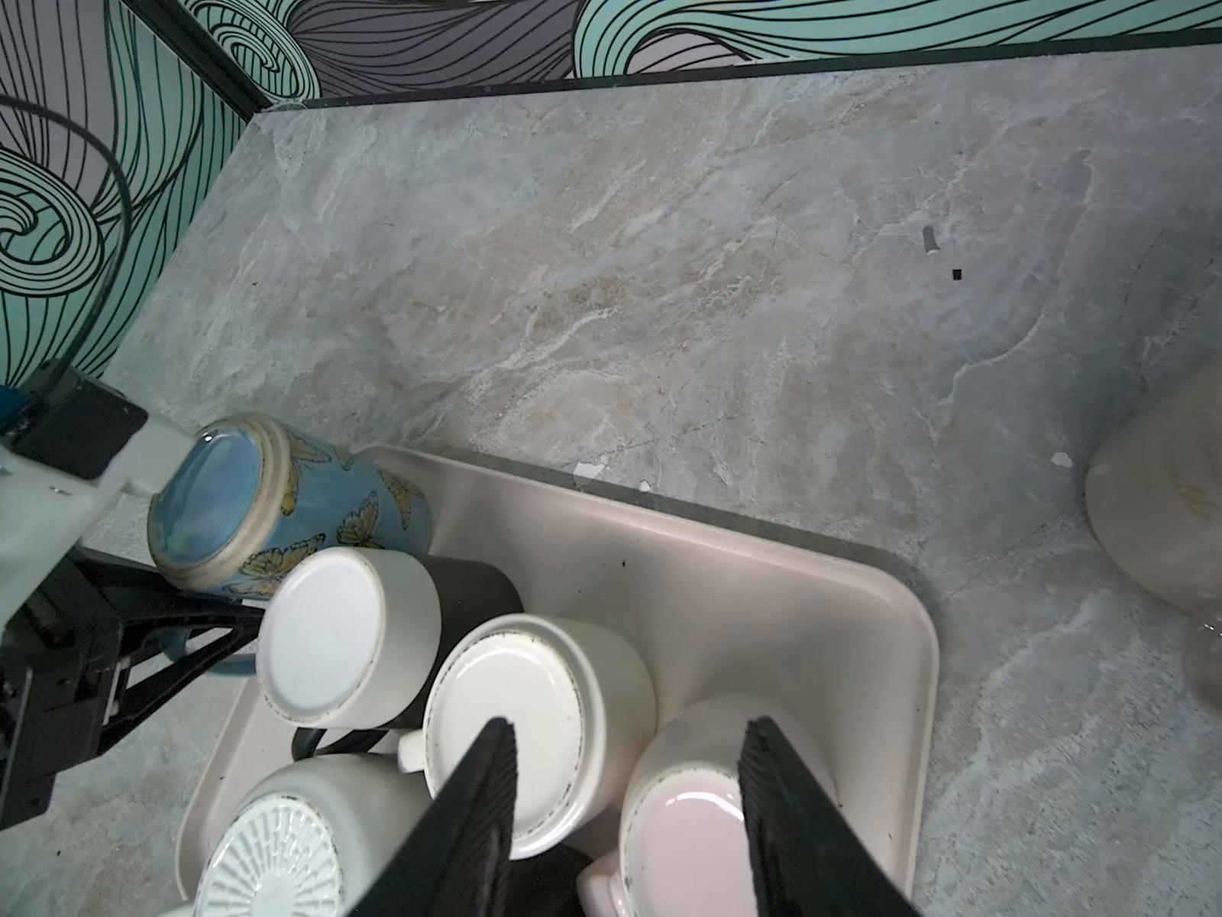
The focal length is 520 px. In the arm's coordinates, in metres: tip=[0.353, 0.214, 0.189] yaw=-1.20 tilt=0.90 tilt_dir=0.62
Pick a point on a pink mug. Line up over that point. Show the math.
Pink mug: at (682, 826)
Going straight down, the gripper lands at: (706, 714)
Offset right in the picture ≈ -0.005 m
Offset up in the picture ≈ -0.027 m
Picture right, in the arm's axes = (cos(yaw), sin(yaw)) = (cos(-1.20), sin(-1.20)) = (0.362, -0.932)
Picture up, in the arm's axes = (-sin(yaw), cos(yaw)) = (0.932, 0.362)
Move = offset right * picture right + offset up * picture up = -0.005 * (0.362, -0.932) + (-0.027) * (0.932, 0.362) = (-0.027, -0.005) m
Goal = tip + move = (0.353, 0.214) + (-0.027, -0.005) = (0.326, 0.209) m
Length of the move = sqrt((-0.027)^2 + (-0.005)^2) = 0.027 m
Already lined up (within 0.02 m)? 0.027 >= 0.02, so no
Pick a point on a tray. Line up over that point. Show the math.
Tray: at (663, 525)
Going straight down, the gripper lands at: (706, 714)
Offset right in the picture ≈ -0.028 m
Offset up in the picture ≈ 0.087 m
Picture right, in the arm's axes = (cos(yaw), sin(yaw)) = (cos(-1.20), sin(-1.20)) = (0.362, -0.932)
Picture up, in the arm's axes = (-sin(yaw), cos(yaw)) = (0.932, 0.362)
Move = offset right * picture right + offset up * picture up = -0.028 * (0.362, -0.932) + 0.087 * (0.932, 0.362) = (0.071, 0.058) m
Goal = tip + move = (0.353, 0.214) + (0.071, 0.058) = (0.424, 0.272) m
Length of the move = sqrt(0.071^2 + 0.058^2) = 0.092 m
Already lined up (within 0.02 m)? 0.092 >= 0.02, so no
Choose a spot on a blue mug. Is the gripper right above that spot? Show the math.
Blue mug: at (285, 509)
Going straight down, the gripper lands at: (706, 714)
Offset right in the picture ≈ -0.187 m
Offset up in the picture ≈ 0.081 m
Picture right, in the arm's axes = (cos(yaw), sin(yaw)) = (cos(-1.20), sin(-1.20)) = (0.362, -0.932)
Picture up, in the arm's axes = (-sin(yaw), cos(yaw)) = (0.932, 0.362)
Move = offset right * picture right + offset up * picture up = -0.187 * (0.362, -0.932) + 0.081 * (0.932, 0.362) = (0.008, 0.204) m
Goal = tip + move = (0.353, 0.214) + (0.008, 0.204) = (0.361, 0.418) m
Length of the move = sqrt(0.008^2 + 0.204^2) = 0.204 m
Lined up (within 0.02 m)? 0.204 >= 0.02, so no
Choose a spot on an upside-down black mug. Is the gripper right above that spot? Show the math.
Upside-down black mug: at (355, 627)
Going straight down, the gripper lands at: (706, 714)
Offset right in the picture ≈ -0.139 m
Offset up in the picture ≈ 0.031 m
Picture right, in the arm's axes = (cos(yaw), sin(yaw)) = (cos(-1.20), sin(-1.20)) = (0.362, -0.932)
Picture up, in the arm's axes = (-sin(yaw), cos(yaw)) = (0.932, 0.362)
Move = offset right * picture right + offset up * picture up = -0.139 * (0.362, -0.932) + 0.031 * (0.932, 0.362) = (-0.021, 0.141) m
Goal = tip + move = (0.353, 0.214) + (-0.021, 0.141) = (0.332, 0.355) m
Length of the move = sqrt((-0.021)^2 + 0.141^2) = 0.143 m
Lined up (within 0.02 m)? 0.143 >= 0.02, so no
